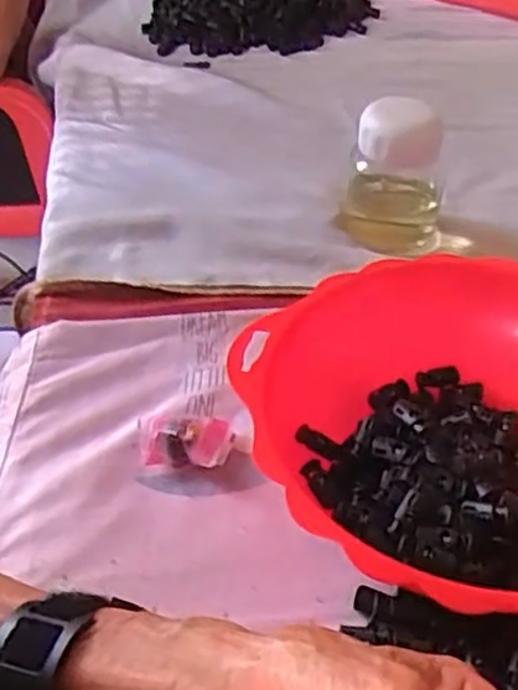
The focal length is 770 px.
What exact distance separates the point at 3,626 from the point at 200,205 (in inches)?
15.93

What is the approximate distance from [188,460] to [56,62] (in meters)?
0.596

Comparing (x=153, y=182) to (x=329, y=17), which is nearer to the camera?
(x=153, y=182)

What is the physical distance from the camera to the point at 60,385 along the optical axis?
49.9cm

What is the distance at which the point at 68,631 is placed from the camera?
30.9 centimetres

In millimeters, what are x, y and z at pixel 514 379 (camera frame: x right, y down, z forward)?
(158, 21, 465)

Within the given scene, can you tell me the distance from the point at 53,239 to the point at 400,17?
1.936 ft

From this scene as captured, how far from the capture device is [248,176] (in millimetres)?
678

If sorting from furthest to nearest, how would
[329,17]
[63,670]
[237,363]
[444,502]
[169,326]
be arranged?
[329,17], [169,326], [237,363], [444,502], [63,670]

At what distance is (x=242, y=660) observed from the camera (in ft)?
0.868

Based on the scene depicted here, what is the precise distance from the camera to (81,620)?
0.312m

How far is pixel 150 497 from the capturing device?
43.4cm

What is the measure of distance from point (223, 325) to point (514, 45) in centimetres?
59.1

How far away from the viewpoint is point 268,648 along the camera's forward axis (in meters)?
0.262

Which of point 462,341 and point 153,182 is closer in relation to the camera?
point 462,341

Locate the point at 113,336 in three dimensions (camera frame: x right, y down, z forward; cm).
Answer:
(-9.8, -0.6, 53.1)

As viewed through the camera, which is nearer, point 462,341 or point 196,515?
point 196,515

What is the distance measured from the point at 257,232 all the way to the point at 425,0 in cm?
58.3

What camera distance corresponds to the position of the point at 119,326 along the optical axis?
1.757 ft

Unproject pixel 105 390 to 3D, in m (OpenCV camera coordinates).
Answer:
(-0.098, 0.030, 0.500)

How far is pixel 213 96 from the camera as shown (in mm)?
805

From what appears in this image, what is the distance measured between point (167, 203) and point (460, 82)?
0.391 m

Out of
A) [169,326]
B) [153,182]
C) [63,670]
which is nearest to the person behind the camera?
[63,670]
